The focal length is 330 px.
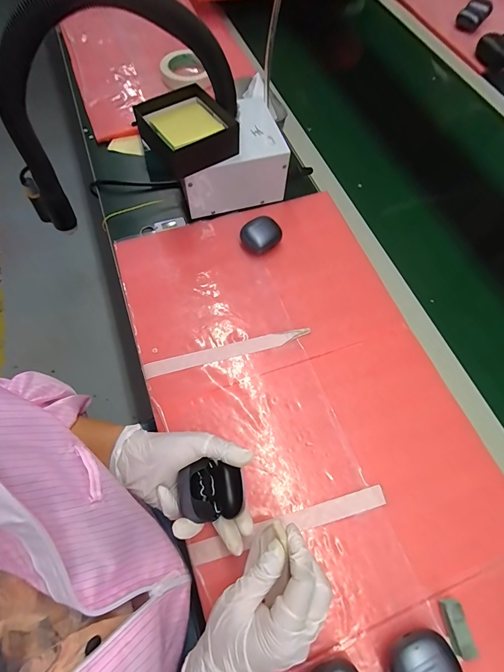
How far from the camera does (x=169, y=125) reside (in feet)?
1.58

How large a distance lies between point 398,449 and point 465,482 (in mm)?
76

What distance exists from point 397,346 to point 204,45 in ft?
1.42

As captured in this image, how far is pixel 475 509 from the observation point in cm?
35.4

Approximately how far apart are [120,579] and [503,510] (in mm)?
385

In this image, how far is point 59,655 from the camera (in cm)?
19.0

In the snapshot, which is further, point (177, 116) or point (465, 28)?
point (465, 28)

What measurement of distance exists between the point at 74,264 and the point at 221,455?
169.7 centimetres

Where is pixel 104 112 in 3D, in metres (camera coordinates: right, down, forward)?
(-0.301, -0.453, 0.678)

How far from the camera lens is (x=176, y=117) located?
478mm

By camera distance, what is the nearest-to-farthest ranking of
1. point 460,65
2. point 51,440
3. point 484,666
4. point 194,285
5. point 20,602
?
1. point 20,602
2. point 51,440
3. point 484,666
4. point 194,285
5. point 460,65

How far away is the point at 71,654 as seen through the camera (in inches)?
7.78

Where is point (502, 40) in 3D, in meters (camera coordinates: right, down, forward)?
(0.545, -0.642, 0.762)

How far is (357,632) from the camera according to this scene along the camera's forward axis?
0.30 metres

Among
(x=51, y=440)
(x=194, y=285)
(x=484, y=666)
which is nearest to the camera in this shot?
(x=51, y=440)

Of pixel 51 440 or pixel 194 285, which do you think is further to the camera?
pixel 194 285

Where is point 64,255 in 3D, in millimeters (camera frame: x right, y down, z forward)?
(-946, -403, 1644)

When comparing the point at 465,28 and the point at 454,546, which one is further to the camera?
the point at 465,28

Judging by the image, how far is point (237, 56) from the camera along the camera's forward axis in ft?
3.28

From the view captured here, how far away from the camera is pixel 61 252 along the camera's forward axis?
1639 millimetres

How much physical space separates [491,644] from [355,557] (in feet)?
0.44

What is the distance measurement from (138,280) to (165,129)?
0.728ft

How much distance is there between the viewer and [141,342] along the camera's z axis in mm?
424
